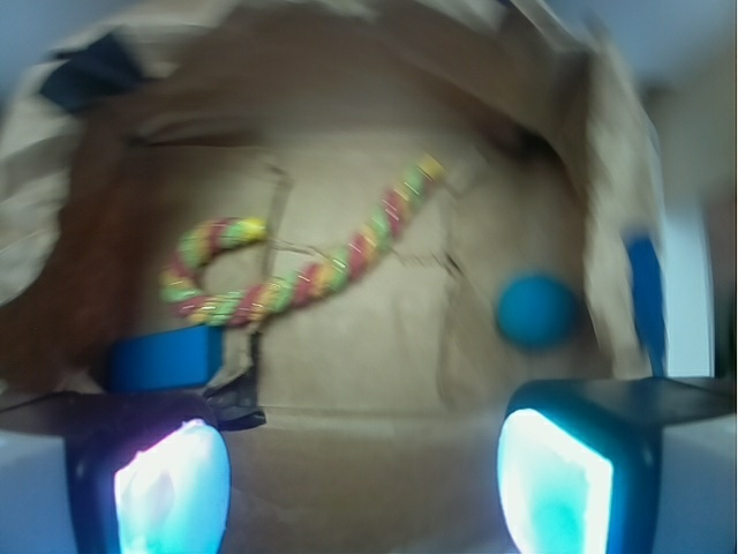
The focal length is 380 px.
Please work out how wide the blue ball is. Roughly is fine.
roughly 4 centimeters

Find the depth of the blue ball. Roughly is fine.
Looks like 19 centimeters.

